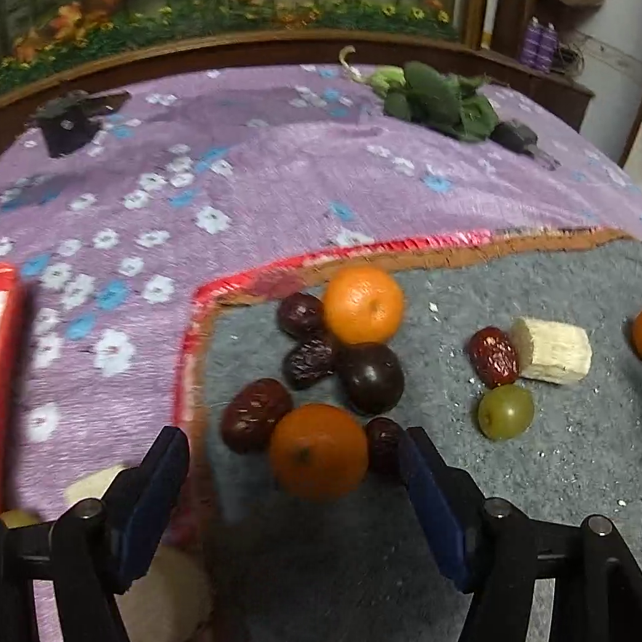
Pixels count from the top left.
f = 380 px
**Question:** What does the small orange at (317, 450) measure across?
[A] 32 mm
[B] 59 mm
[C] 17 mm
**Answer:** A

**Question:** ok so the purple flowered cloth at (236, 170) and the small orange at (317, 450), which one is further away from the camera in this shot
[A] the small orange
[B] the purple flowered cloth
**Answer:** B

